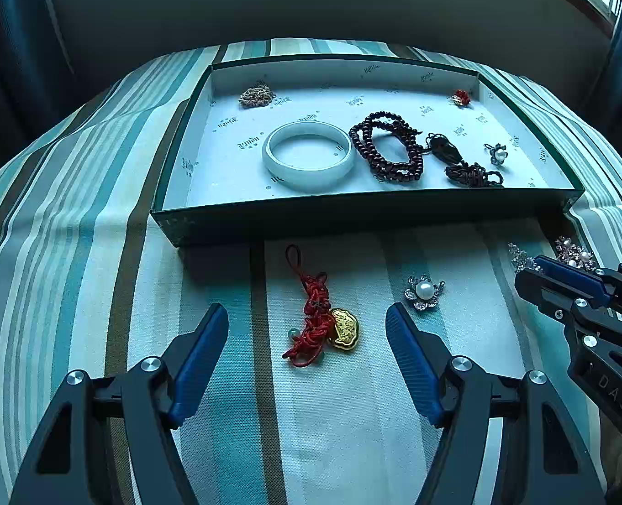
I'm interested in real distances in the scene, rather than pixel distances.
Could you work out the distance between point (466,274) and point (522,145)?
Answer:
I'd say 19.7 cm.
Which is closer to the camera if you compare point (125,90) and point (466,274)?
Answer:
Point (466,274) is closest.
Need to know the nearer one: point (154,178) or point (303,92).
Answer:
That would be point (154,178).
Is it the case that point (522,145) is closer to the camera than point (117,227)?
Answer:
No.
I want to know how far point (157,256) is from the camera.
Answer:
15.7 cm from the camera.
